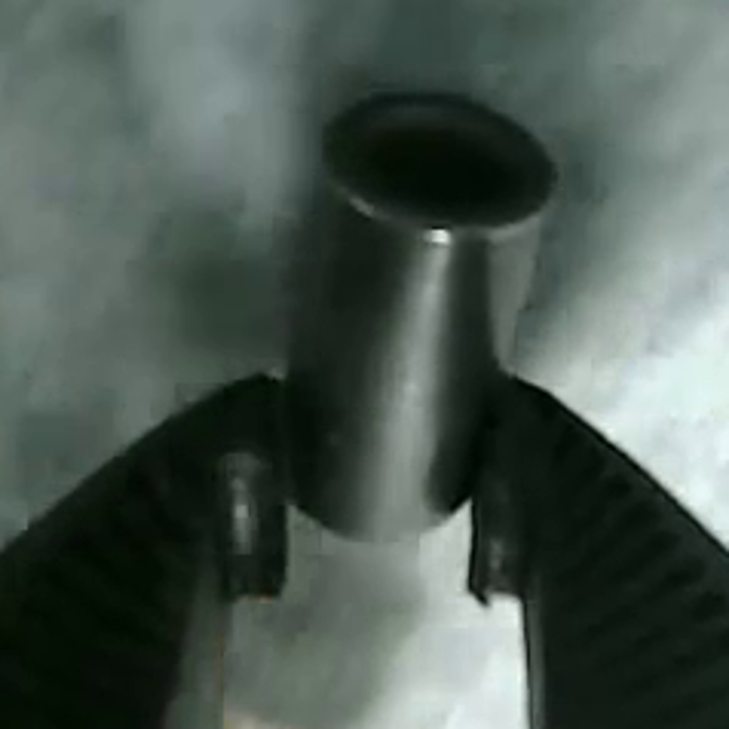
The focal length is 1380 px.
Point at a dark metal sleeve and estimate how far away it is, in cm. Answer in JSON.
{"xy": [418, 286], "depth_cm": 9.8}
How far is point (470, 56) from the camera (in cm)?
10.7
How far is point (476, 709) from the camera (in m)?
0.14
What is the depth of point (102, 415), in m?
0.13
